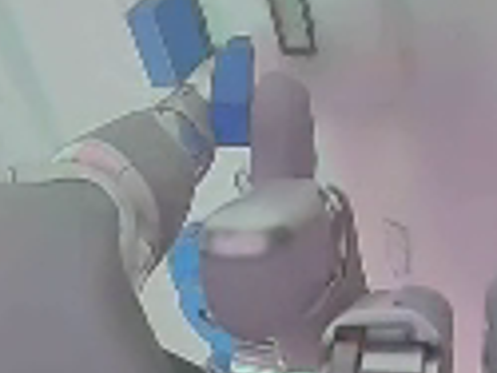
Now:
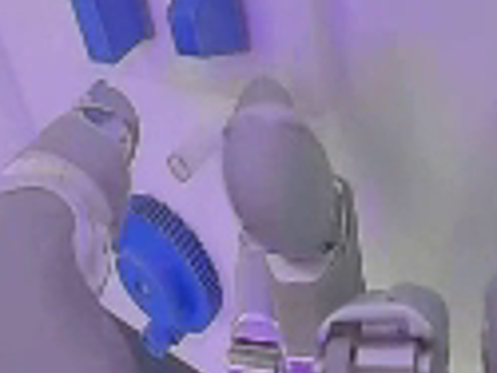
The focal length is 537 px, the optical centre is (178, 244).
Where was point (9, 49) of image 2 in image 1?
[57, 98]
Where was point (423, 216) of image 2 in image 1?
out of view
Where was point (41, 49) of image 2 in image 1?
[91, 92]
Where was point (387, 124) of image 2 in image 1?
[457, 111]
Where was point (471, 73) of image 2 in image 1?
out of view
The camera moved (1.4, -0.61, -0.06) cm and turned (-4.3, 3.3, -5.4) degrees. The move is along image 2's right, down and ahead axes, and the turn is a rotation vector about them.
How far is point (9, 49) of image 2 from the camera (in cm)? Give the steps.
In image 1: (57, 98)
Lens distortion: too large to triangulate
Estimated depth: about 24.1 cm
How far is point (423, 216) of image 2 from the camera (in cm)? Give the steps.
In image 1: out of view, so can't triangulate
Estimated depth: about 13.2 cm
